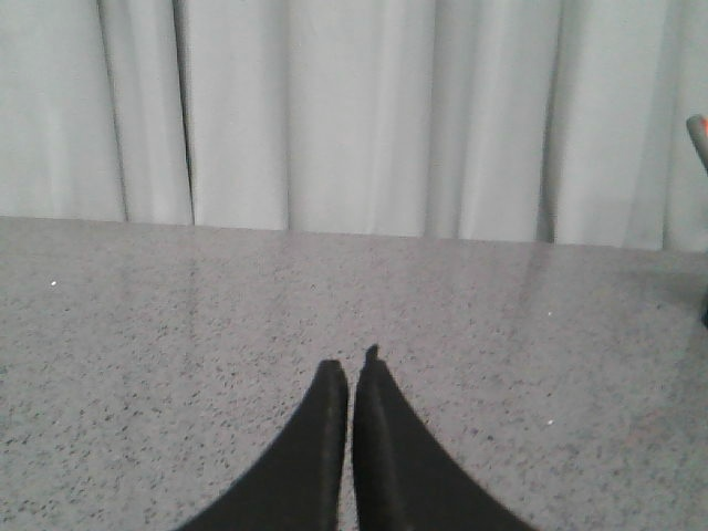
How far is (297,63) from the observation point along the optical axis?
60.1 cm

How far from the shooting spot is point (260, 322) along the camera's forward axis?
1.330ft

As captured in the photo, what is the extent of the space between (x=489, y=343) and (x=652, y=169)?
363 millimetres

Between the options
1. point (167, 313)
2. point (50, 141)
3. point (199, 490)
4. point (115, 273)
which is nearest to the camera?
point (199, 490)

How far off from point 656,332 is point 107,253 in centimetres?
48.4

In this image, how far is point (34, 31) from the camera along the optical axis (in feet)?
1.793

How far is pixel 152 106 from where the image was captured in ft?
1.860

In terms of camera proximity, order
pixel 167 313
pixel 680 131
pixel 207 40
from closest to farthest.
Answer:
pixel 167 313 → pixel 207 40 → pixel 680 131

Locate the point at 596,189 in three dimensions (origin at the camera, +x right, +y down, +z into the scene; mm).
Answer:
(279, -62, 632)

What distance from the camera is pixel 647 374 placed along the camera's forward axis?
373 millimetres

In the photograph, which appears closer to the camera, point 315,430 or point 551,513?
point 315,430

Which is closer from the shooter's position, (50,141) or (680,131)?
(50,141)

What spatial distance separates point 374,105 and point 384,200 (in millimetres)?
104

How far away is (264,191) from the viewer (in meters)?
0.609

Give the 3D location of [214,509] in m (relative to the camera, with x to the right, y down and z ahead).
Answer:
(-0.016, 0.031, 0.064)

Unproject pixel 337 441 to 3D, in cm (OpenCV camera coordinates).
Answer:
(-0.2, 2.9, 8.1)

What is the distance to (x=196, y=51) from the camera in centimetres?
54.9

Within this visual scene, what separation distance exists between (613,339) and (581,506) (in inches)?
7.69

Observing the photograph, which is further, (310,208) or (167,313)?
(310,208)

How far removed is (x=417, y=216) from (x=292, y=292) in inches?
8.69

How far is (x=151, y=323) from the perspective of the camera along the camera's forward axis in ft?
1.298

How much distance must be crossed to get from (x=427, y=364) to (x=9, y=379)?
254 mm

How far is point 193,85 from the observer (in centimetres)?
56.2
